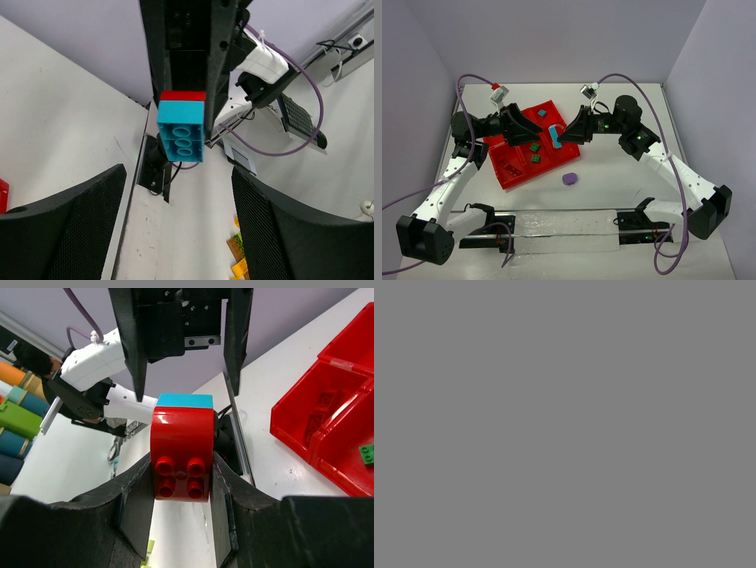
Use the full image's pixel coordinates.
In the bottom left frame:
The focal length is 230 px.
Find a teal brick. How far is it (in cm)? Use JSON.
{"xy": [186, 400], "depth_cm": 13.2}
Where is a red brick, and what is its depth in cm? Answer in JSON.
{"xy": [181, 441], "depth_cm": 11.7}
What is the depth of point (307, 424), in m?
0.47
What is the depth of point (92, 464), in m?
2.40
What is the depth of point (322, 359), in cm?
45.0
